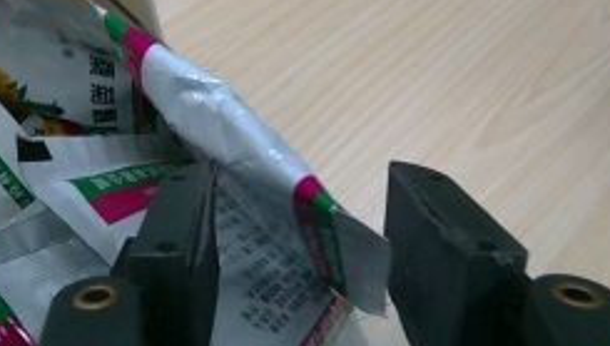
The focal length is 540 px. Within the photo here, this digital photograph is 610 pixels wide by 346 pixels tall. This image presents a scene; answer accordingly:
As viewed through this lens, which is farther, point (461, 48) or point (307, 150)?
point (461, 48)

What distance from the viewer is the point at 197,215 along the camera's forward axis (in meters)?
0.082

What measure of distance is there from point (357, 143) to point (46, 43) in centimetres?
20.2

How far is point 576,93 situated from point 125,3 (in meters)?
0.296

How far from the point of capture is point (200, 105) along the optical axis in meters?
0.105

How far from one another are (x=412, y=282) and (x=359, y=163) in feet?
0.720

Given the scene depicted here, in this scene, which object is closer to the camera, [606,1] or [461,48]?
[461,48]

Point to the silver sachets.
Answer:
[255, 242]

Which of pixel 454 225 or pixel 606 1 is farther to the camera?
pixel 606 1

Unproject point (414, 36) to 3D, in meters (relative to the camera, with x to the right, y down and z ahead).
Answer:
(0.073, -0.093, 0.373)

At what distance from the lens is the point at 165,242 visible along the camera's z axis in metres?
0.074

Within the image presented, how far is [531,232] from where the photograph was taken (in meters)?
0.289

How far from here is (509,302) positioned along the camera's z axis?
0.078 m

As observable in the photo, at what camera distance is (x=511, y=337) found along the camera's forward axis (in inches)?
3.03

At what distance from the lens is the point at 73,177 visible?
0.372ft

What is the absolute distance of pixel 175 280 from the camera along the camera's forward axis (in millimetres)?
71

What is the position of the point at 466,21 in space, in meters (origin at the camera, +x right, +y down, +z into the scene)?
(0.111, -0.105, 0.382)

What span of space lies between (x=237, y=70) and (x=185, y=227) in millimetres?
287
